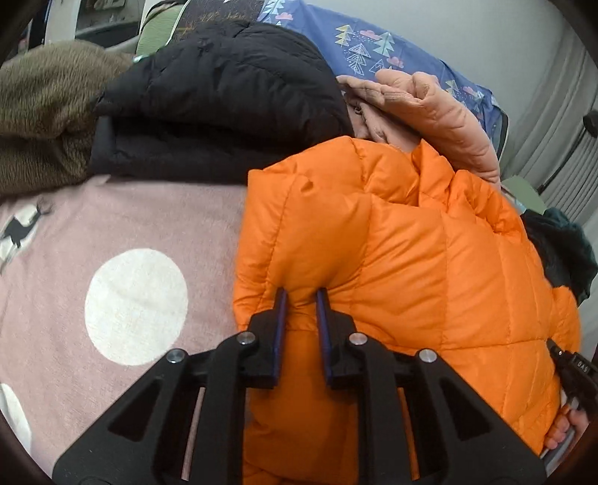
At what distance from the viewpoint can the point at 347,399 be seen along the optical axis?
2.94 inches

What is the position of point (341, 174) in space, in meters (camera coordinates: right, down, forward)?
(0.027, -0.039, 0.141)

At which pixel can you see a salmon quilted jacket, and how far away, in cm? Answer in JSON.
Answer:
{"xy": [429, 104], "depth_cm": 16.3}

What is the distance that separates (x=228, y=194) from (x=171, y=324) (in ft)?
0.339

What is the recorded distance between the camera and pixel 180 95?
0.373 feet

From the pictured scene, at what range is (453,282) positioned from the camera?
4.33 inches

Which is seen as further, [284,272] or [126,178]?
[126,178]

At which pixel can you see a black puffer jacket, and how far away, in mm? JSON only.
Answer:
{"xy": [224, 93], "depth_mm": 121}

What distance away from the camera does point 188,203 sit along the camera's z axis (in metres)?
0.150

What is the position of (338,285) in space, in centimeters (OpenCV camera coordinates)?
(2.0, 2.5, 11.2)

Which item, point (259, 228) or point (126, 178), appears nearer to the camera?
point (259, 228)

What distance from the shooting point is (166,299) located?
10.4cm

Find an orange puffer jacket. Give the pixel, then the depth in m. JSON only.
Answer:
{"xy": [404, 261], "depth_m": 0.110}

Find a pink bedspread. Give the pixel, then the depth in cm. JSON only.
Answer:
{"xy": [111, 231], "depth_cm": 11.7}

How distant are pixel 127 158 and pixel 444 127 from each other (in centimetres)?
28.6

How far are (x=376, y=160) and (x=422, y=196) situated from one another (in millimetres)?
45

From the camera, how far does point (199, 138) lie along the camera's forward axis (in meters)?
0.141

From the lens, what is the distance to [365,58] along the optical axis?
781mm

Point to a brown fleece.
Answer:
[40,119]

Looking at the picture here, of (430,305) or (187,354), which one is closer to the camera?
(187,354)

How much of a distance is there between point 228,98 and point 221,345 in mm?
138

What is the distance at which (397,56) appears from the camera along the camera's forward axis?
76.0 cm
